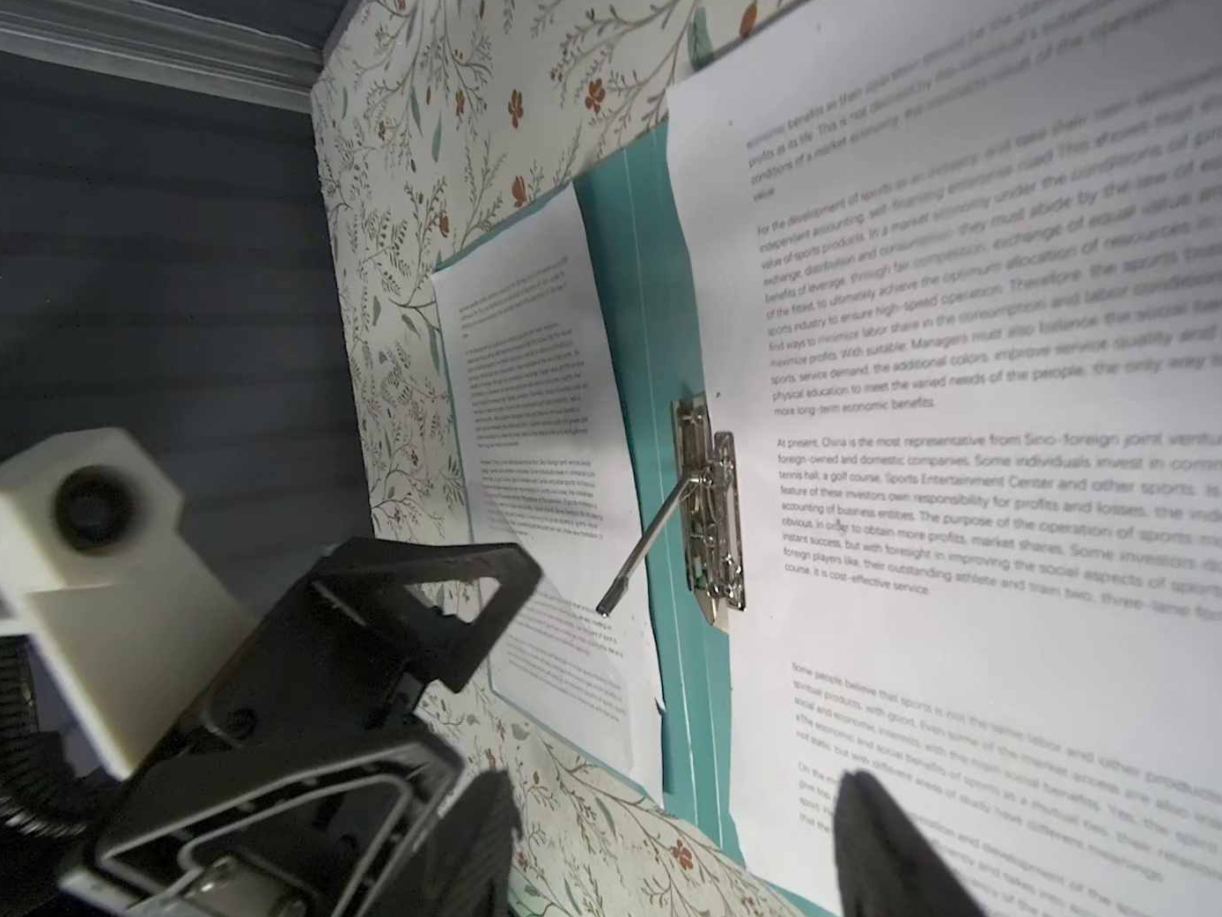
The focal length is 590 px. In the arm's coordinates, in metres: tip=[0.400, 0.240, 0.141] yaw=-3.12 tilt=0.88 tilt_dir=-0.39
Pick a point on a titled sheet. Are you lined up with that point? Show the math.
Titled sheet: pixel (550, 484)
Where the gripper would land if lowered vertically: (977, 599)
Gap right in the picture ≈ -0.242 m
Gap up in the picture ≈ 0.000 m
Picture right, in the arm's axes = (cos(yaw), sin(yaw)) = (cos(-3.12), sin(-3.12)) = (-1.000, -0.022)
Picture up, in the arm's axes = (-sin(yaw), cos(yaw)) = (0.022, -1.000)
Move = gap right * picture right + gap up * picture up = -0.242 * (-1.000, -0.022) + 0.000 * (0.022, -1.000) = (0.242, 0.005) m
Target = tip + move = (0.400, 0.240) + (0.242, 0.005) = (0.642, 0.245) m
Length of the move = sqrt(0.242^2 + 0.005^2) = 0.242 m
Lined up (within 0.02 m)? 0.242 >= 0.02, so no
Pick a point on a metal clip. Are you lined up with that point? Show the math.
Metal clip: pixel (703, 494)
Where the gripper would land if lowered vertically: (977, 599)
Gap right in the picture ≈ -0.113 m
Gap up in the picture ≈ 0.013 m
Picture right, in the arm's axes = (cos(yaw), sin(yaw)) = (cos(-3.12), sin(-3.12)) = (-1.000, -0.022)
Picture up, in the arm's axes = (-sin(yaw), cos(yaw)) = (0.022, -1.000)
Move = gap right * picture right + gap up * picture up = -0.113 * (-1.000, -0.022) + 0.013 * (0.022, -1.000) = (0.113, -0.011) m
Target = tip + move = (0.400, 0.240) + (0.113, -0.011) = (0.513, 0.229) m
Length of the move = sqrt(0.113^2 + (-0.011)^2) = 0.114 m
Lined up (within 0.02 m)? 0.114 >= 0.02, so no
